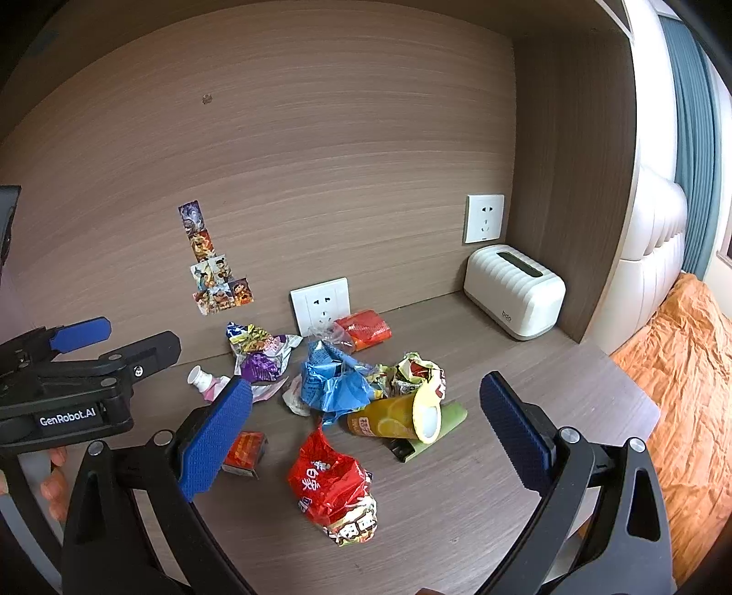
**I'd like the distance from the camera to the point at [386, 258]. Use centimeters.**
Close to 42.8 cm.

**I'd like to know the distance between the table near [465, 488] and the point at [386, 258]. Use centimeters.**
Somewhere around 33.4 cm.

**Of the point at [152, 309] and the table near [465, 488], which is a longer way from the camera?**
The point at [152, 309] is the more distant one.

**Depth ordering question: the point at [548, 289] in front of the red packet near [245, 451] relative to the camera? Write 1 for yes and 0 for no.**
0

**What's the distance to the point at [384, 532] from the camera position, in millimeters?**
It's roughly 198 mm from the lens.

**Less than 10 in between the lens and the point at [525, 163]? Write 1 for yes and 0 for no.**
0

